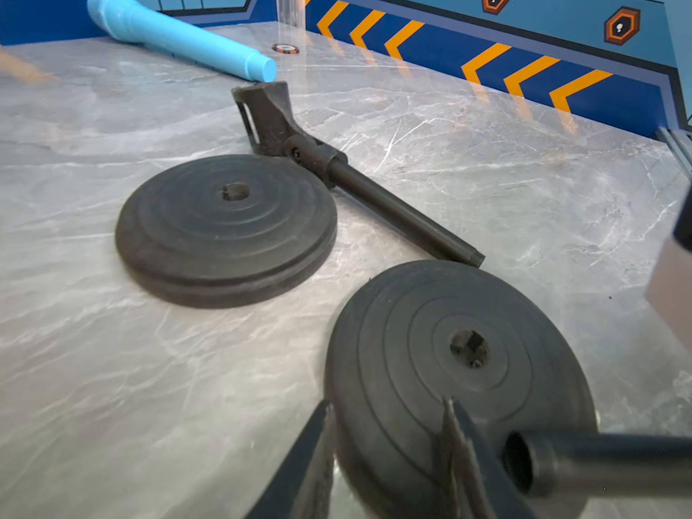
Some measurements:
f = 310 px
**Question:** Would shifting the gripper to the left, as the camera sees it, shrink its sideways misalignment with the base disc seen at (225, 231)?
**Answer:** yes

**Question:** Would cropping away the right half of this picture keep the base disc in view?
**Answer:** yes

